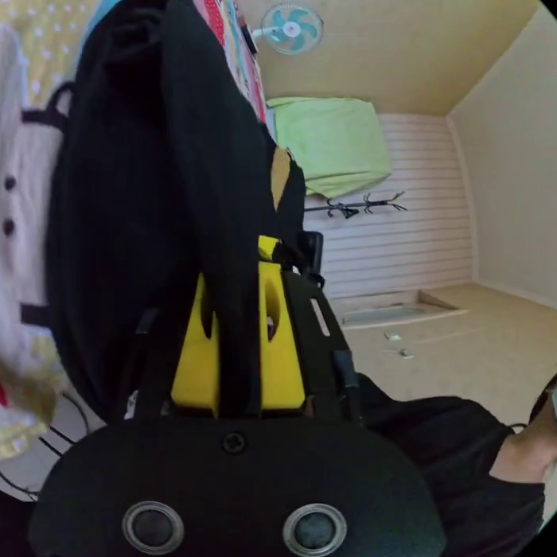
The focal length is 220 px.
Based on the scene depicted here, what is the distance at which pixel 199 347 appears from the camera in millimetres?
75

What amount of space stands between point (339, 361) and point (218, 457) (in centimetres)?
5.1

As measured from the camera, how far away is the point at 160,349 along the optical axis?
71 mm

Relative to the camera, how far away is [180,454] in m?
0.041

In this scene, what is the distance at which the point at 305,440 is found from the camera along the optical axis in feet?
0.162

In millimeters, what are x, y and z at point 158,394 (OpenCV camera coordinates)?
(-36, 37, 58)

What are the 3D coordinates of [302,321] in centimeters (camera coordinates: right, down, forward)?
(1.0, 1.7, 9.1)

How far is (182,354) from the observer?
0.071 m

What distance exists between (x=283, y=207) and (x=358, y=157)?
1.453 m

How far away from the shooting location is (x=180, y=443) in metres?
0.044

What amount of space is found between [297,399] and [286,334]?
0.026 metres

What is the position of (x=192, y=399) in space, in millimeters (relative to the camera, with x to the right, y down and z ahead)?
(-25, 37, 60)

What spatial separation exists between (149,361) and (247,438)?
1.67 inches

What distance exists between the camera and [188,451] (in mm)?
42

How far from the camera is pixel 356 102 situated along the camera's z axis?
4.925ft

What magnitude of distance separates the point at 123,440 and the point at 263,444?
0.119 feet

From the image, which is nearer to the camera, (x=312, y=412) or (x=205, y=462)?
(x=205, y=462)

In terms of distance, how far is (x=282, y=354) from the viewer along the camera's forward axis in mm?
77

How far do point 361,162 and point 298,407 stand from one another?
1.973 m
